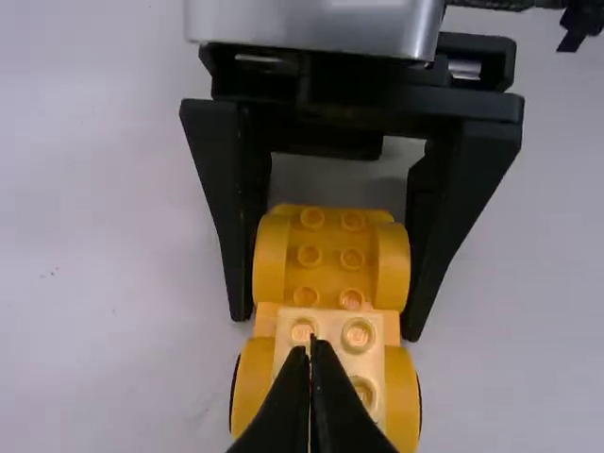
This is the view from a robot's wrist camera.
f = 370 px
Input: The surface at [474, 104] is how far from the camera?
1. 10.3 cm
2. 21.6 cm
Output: 1
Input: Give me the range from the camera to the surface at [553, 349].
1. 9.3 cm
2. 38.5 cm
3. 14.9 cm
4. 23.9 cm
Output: 3
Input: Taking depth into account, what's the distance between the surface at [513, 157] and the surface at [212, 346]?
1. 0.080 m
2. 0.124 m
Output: 2
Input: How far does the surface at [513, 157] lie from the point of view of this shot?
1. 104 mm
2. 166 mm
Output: 1
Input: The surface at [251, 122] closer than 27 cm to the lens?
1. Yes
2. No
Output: 1
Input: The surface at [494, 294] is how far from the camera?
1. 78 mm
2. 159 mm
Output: 2
